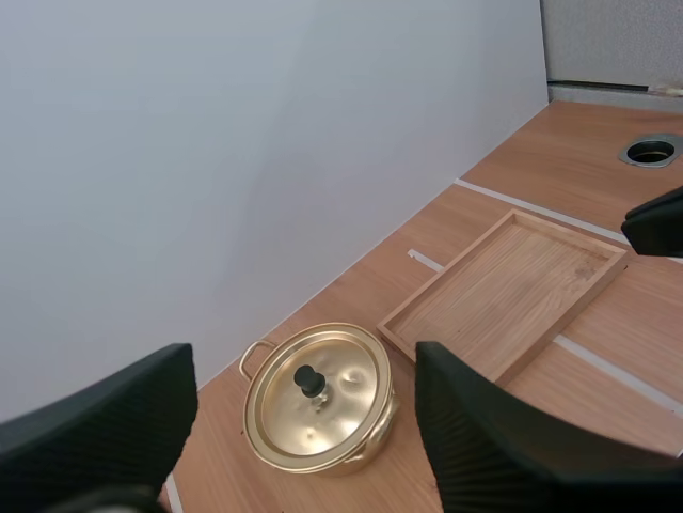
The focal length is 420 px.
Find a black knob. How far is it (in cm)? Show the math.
Position in the image: (312, 382)
Endpoints: (298, 369), (320, 392)
Apparent size = √((320 - 298)² + (392 - 369)²) = 32 px
Physical size ≈ 3.3 cm
Depth = focal length × physical size / apparent size = 420 × 3.3 / 32 = 43.3 cm
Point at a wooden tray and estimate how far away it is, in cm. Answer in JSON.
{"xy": [518, 285], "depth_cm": 51.6}
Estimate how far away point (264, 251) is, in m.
0.578
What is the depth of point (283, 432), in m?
0.423
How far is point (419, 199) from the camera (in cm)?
70.1
